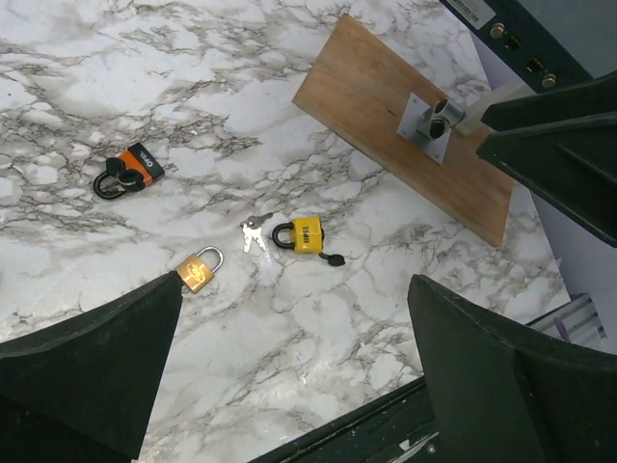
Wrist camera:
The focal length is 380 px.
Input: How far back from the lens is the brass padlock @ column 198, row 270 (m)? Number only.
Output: 0.431
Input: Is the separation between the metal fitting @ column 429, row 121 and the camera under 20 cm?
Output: no
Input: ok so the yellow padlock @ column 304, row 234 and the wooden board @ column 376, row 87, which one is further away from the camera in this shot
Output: wooden board
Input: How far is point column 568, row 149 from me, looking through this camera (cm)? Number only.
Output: 18.0
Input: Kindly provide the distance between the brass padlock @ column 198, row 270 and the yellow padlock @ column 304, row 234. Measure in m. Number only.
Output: 0.139
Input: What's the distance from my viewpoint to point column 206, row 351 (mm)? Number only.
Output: 426
